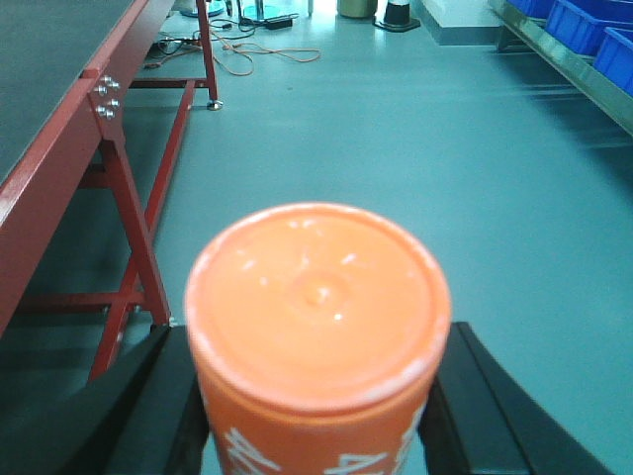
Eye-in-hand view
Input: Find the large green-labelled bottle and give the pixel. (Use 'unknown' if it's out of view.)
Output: unknown
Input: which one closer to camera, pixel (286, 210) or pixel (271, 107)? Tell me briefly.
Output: The nearer one is pixel (286, 210).
